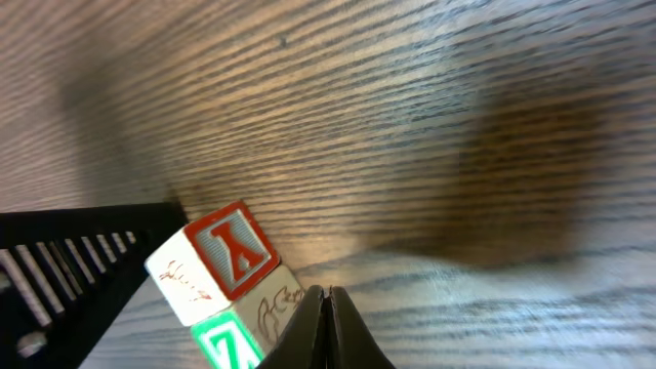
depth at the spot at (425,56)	3.4 inches
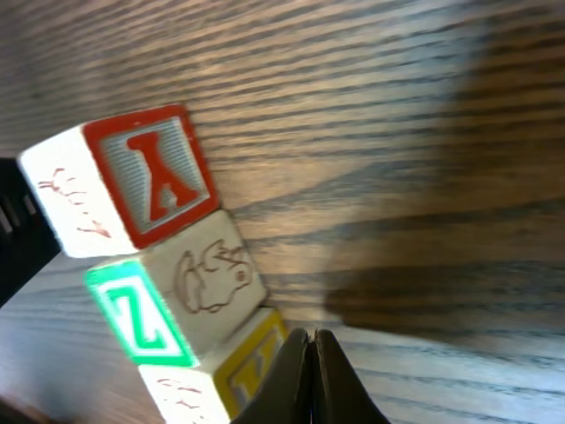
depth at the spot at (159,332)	3.8 inches
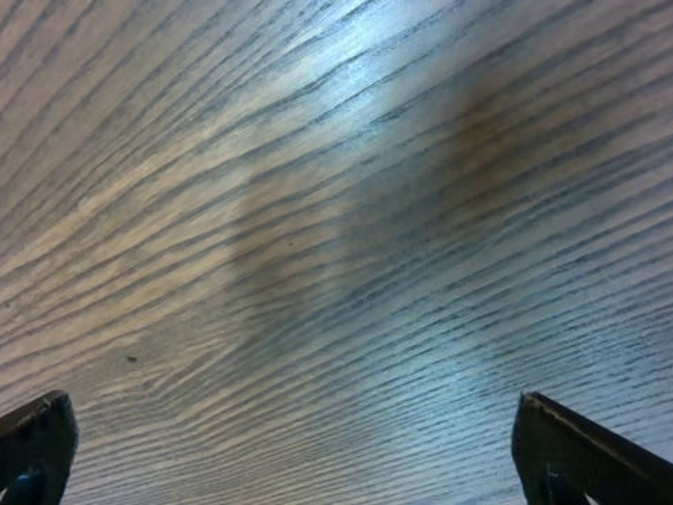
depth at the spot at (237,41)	5.0 inches
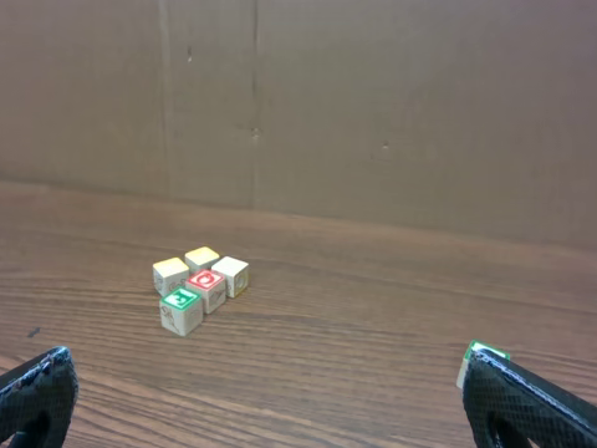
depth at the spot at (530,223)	23.3 inches
